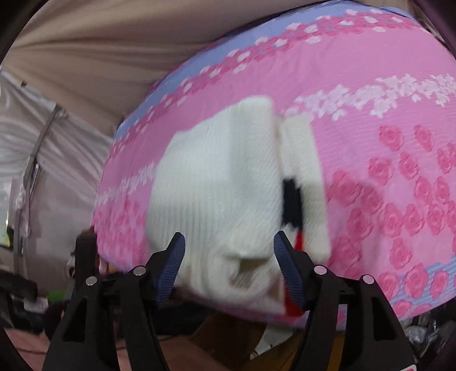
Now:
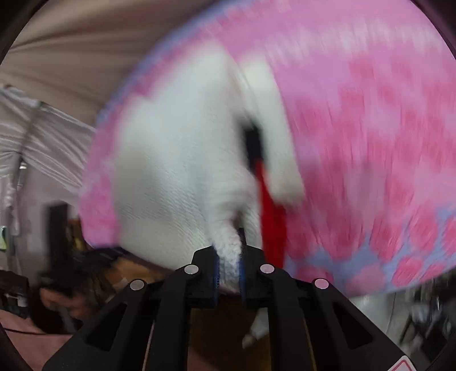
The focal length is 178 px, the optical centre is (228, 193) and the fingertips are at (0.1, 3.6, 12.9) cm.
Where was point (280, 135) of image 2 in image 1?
[316, 197]
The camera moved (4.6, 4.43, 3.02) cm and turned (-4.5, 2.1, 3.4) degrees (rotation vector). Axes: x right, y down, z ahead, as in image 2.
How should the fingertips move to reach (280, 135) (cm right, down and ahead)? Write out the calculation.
In image 1: (316, 197)
Lens distortion: too large to triangulate
Depth by eye ≈ 14.7 cm
Right of the camera ≈ 4.5 cm
Down from the camera ≈ -5.1 cm
Offset = (right, down, depth) - fingertips = (4.5, -5.1, 14.7) - (0.1, 3.6, 12.9) = (4.4, -8.7, 1.8) cm
Between the fingers? no
